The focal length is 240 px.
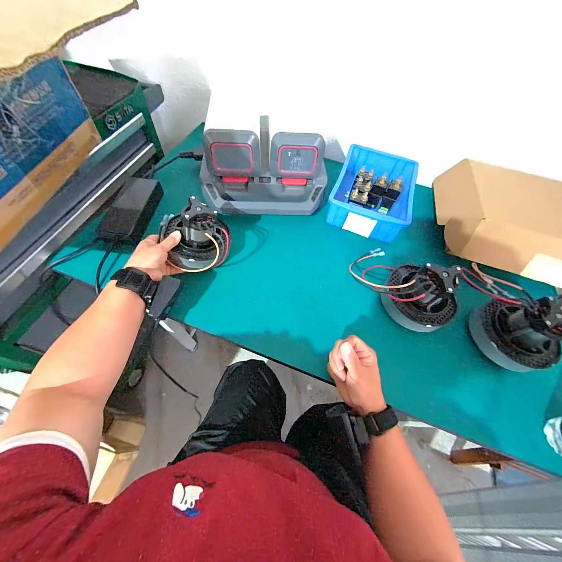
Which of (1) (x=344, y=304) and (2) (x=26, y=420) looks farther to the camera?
(1) (x=344, y=304)

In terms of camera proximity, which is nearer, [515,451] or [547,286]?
[515,451]

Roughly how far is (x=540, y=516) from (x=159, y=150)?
4.003 ft

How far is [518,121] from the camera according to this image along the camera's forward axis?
906mm

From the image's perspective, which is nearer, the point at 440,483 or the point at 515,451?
the point at 515,451

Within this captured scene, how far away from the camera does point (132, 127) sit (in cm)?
61.9

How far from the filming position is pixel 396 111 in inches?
43.75

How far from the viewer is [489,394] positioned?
0.41m

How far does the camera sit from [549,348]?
39.2cm

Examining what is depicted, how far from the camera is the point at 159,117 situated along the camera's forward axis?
797 mm

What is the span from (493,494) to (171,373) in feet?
3.75

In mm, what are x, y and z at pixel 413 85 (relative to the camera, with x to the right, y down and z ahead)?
(565, -836, 1024)

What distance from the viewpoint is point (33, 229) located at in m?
0.48

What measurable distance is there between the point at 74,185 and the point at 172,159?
229mm

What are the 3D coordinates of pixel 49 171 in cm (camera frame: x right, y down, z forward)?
(-36.1, -17.0, 37.4)

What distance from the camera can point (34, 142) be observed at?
344 mm

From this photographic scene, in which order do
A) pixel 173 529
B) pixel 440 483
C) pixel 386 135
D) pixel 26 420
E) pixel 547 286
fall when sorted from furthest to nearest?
pixel 386 135, pixel 440 483, pixel 547 286, pixel 26 420, pixel 173 529

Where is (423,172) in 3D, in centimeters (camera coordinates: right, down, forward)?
(75.0, -57.2, 126.5)

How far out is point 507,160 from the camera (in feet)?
3.24

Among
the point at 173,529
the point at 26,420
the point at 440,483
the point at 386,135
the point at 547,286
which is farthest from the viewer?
the point at 386,135

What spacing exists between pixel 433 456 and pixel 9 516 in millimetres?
1322

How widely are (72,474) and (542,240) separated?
3.034ft

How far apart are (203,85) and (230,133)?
37.8 cm
